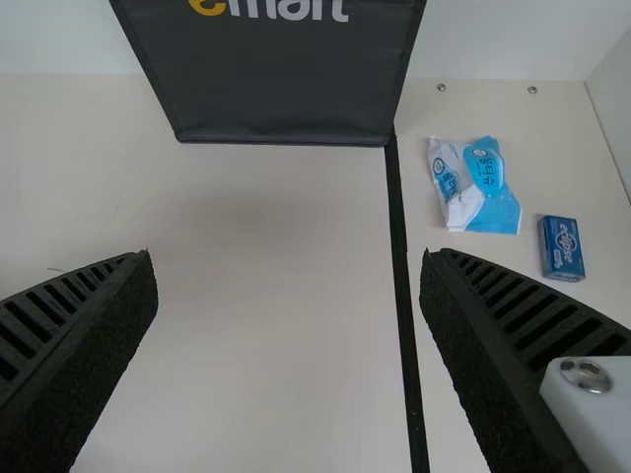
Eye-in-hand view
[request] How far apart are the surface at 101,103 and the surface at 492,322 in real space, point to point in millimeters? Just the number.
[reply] 629
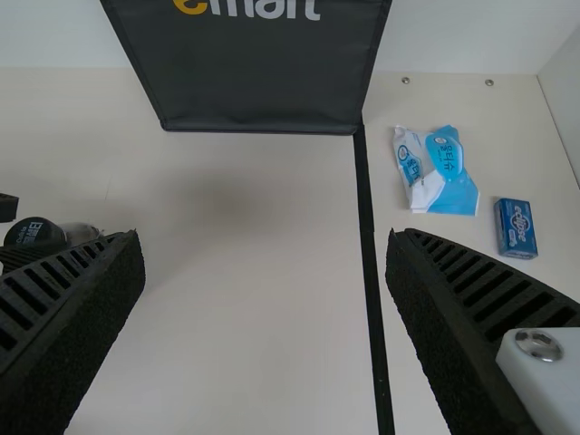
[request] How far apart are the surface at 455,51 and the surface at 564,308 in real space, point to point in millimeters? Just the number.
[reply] 604
